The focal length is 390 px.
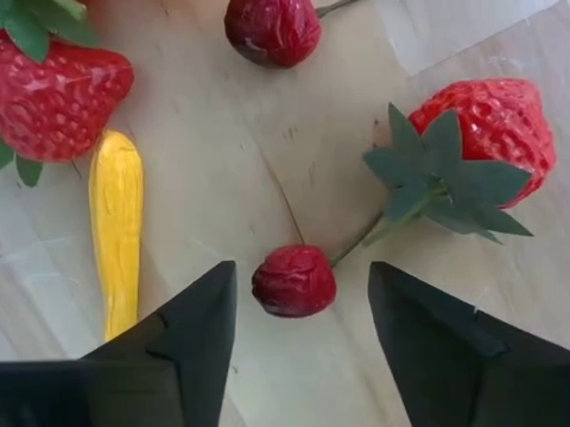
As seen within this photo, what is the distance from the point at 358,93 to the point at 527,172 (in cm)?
4.8

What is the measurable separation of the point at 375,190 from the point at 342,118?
0.074ft

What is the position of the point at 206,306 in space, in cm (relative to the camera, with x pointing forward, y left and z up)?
(7.5, 1.5, -1.8)

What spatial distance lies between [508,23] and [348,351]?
0.102 meters

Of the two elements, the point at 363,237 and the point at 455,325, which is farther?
the point at 363,237

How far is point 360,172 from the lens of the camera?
0.362ft

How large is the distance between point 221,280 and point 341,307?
44mm

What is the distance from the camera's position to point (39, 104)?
87 millimetres

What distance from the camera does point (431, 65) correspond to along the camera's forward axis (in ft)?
0.341

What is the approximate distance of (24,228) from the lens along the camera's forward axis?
0.120 meters

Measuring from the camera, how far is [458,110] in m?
0.082

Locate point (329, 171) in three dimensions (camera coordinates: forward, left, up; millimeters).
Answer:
(111, -13, 12)

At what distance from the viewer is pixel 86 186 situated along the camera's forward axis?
0.116 m

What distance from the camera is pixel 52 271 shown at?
0.401 feet

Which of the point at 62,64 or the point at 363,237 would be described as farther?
the point at 363,237

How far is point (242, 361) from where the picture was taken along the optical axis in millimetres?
124

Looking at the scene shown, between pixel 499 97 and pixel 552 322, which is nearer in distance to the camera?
pixel 499 97

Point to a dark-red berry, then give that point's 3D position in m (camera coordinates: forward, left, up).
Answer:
(292,285), at (0.098, -0.002, -0.018)
